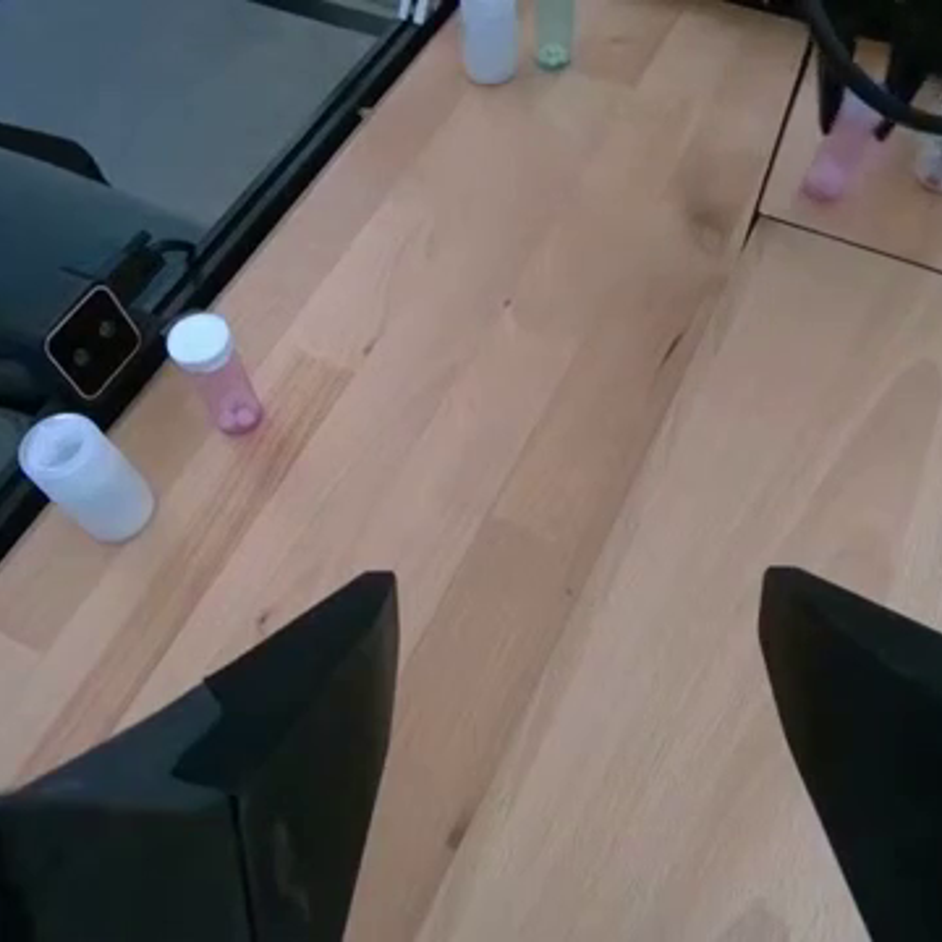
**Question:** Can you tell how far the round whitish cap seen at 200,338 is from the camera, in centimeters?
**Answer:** 36 centimeters

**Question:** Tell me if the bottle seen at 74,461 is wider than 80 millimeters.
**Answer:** nope

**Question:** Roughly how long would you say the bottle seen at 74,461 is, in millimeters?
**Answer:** 64 millimeters

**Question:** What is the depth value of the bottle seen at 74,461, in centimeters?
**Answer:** 33 centimeters

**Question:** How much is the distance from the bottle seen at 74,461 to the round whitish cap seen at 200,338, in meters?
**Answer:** 0.07 meters

